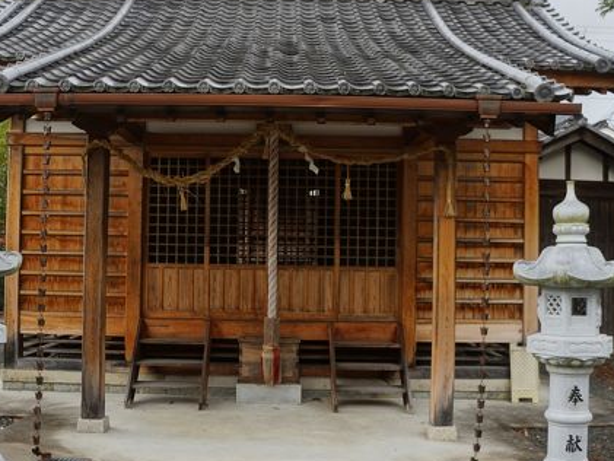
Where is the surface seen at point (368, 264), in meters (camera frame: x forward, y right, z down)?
(8.91, 0.78, 0.44)

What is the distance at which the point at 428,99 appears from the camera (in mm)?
6028

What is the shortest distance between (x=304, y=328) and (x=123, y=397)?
240 cm

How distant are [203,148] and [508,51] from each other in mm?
3868

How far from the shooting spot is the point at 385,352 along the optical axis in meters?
8.68

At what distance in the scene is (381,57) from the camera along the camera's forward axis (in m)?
7.51

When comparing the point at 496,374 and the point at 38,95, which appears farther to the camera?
the point at 496,374

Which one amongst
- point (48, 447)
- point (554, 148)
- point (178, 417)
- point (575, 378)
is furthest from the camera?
point (554, 148)

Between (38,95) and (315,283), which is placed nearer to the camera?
(38,95)

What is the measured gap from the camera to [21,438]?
6.54 metres

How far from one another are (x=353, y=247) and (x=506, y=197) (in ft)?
6.66

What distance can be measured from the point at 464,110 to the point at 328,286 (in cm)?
348

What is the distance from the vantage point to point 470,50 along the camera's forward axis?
7739 mm

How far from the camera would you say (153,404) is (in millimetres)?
8064

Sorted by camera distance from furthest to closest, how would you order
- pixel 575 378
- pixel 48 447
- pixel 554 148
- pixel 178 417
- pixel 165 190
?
pixel 554 148
pixel 165 190
pixel 178 417
pixel 48 447
pixel 575 378

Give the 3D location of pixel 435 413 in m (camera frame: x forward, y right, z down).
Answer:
(6.98, 1.28, 1.83)

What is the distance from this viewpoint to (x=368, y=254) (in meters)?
8.92

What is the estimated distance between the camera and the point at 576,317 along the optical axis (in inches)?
210

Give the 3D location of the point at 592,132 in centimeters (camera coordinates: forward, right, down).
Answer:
(1254, 504, -174)

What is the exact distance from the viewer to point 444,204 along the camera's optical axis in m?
6.85

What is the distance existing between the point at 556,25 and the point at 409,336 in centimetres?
465

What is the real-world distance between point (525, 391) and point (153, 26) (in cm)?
673

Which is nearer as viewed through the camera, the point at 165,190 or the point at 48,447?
the point at 48,447
